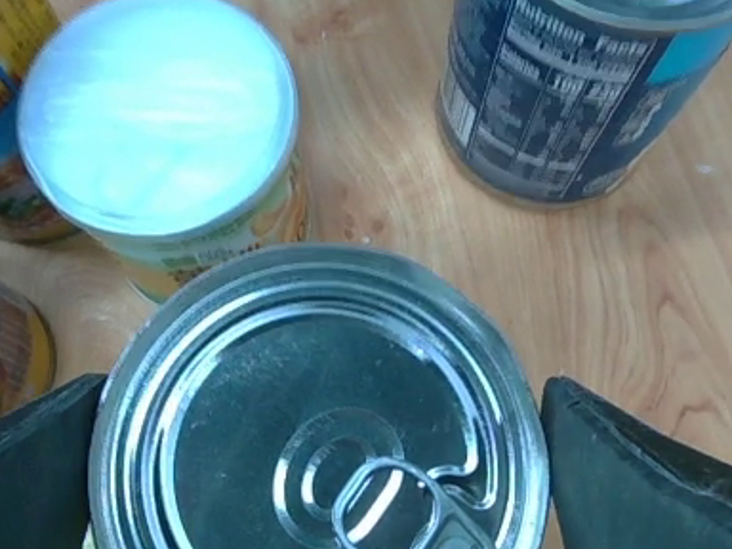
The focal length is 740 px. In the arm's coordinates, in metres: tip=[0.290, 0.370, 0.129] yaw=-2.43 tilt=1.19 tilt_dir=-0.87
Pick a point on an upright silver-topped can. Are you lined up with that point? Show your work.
Upright silver-topped can: pixel (319, 504)
Where the gripper would land if it went straight down: (324, 395)
Offset right in the picture ≈ 0.000 m
Offset up in the picture ≈ -0.022 m
Picture right, in the arm's axes = (cos(yaw), sin(yaw)) = (cos(-2.43), sin(-2.43)) = (-0.757, -0.653)
Picture up, in the arm's axes = (-sin(yaw), cos(yaw)) = (0.653, -0.757)
Move = offset right × picture right + offset up × picture up = 0.000 × (-0.757, -0.653) + (-0.022) × (0.653, -0.757) = (-0.014, 0.017) m
New position = tip + move = (0.290, 0.370) + (-0.014, 0.017) = (0.276, 0.387) m
Length of the move = √((-0.014)² + 0.017²) = 0.022 m
Lined up (within 0.02 m)? 0.022 ≥ 0.02, so no
